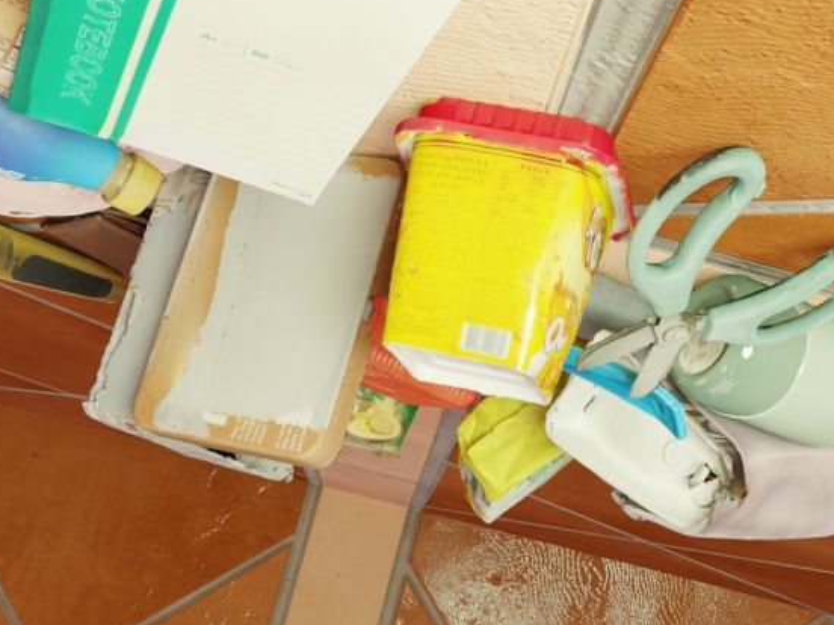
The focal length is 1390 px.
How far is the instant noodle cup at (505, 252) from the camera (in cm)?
68.8
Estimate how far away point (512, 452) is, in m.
1.04
